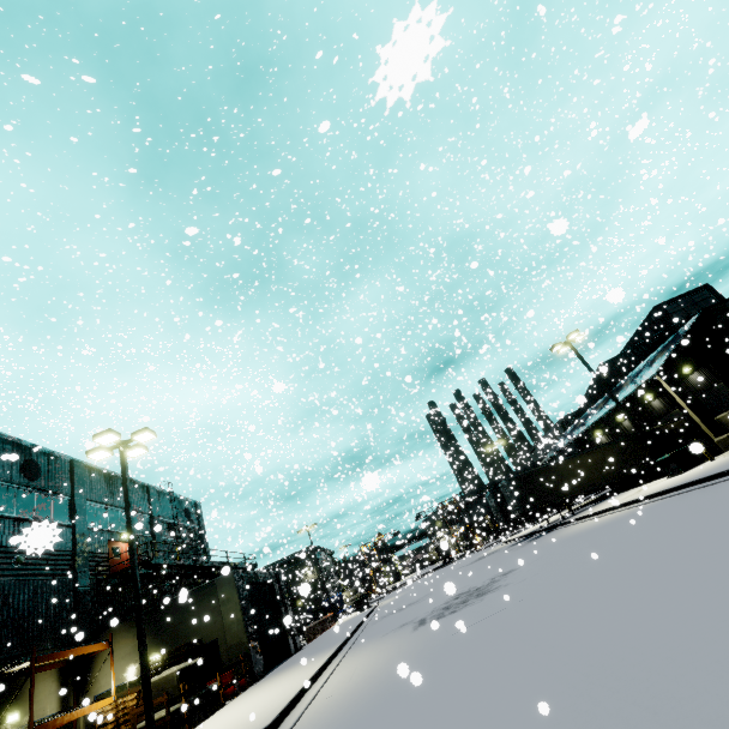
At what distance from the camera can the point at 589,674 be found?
4190 millimetres

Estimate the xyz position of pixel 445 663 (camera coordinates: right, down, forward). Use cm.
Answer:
(154, 570, 725)

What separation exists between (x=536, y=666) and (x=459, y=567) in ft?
124

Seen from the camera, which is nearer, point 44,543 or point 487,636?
point 44,543

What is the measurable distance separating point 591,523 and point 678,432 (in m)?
16.6

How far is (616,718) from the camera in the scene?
3200mm

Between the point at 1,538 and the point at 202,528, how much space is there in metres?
20.6

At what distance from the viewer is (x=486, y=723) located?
4.16m

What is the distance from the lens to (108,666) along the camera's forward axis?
18.4 metres

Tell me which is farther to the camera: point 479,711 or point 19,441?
point 19,441

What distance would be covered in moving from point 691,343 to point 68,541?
42.2m

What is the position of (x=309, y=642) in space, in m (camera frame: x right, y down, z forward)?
(-3.96, 20.16, 27.57)

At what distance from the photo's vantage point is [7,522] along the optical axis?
59.0 feet

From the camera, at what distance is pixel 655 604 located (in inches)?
207

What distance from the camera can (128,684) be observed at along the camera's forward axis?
59.3 ft

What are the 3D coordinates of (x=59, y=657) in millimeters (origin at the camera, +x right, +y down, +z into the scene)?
(-12524, 12051, 15530)

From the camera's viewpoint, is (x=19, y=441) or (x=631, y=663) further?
(x=19, y=441)

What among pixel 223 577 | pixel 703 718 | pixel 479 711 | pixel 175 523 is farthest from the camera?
pixel 175 523

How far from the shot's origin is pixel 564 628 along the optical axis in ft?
19.7

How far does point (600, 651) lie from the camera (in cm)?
463

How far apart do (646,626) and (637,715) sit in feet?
6.70

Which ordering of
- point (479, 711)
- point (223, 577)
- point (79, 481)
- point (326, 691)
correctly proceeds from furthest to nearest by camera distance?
point (79, 481) → point (223, 577) → point (326, 691) → point (479, 711)

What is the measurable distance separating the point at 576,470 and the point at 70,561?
33.7 metres
